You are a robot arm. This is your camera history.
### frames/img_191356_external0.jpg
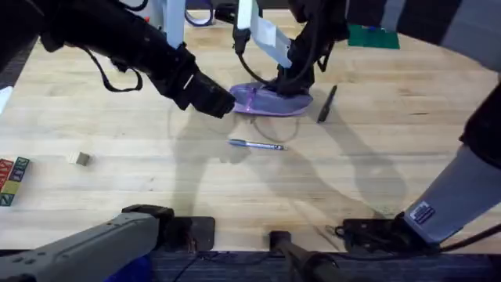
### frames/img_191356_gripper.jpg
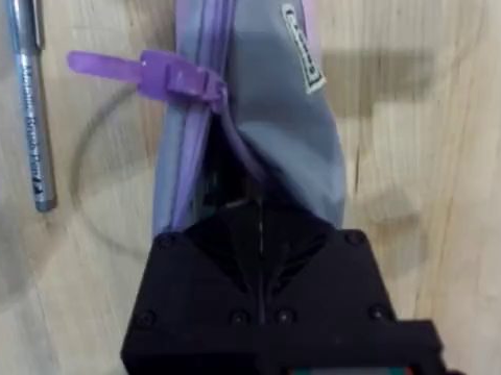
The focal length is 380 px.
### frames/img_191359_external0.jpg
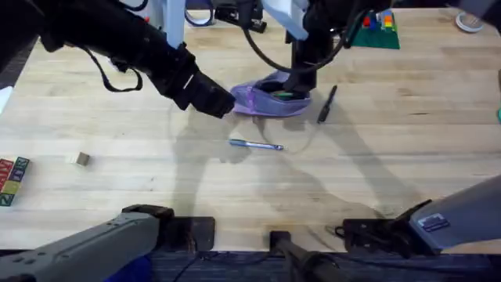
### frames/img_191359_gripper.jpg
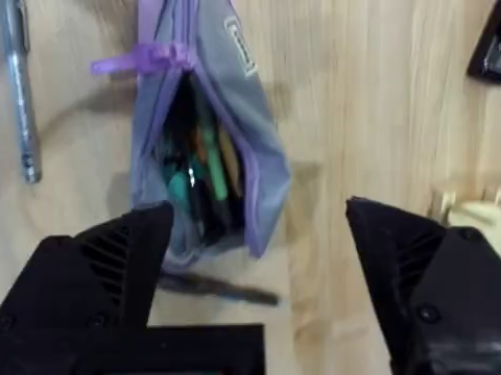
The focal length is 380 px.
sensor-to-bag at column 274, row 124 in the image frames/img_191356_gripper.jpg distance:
18 centimeters
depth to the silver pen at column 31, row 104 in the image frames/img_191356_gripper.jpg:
23 centimeters
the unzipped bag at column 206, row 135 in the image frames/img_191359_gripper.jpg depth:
29 centimeters
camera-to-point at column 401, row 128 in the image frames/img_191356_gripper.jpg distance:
24 centimeters
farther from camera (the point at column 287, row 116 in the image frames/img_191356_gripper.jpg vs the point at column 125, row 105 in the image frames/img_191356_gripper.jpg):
the point at column 125, row 105 in the image frames/img_191356_gripper.jpg
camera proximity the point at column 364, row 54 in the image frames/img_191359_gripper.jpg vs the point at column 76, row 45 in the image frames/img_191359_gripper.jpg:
the point at column 76, row 45 in the image frames/img_191359_gripper.jpg
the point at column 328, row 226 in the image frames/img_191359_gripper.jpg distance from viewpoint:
39 centimeters
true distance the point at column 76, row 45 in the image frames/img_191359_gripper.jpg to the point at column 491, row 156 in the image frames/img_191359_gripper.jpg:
42 centimeters
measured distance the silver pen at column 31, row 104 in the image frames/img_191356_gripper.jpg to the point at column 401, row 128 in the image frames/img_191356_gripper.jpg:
23 centimeters
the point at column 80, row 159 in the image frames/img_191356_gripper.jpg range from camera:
25 centimeters
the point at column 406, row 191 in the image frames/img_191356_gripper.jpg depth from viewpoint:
26 centimeters
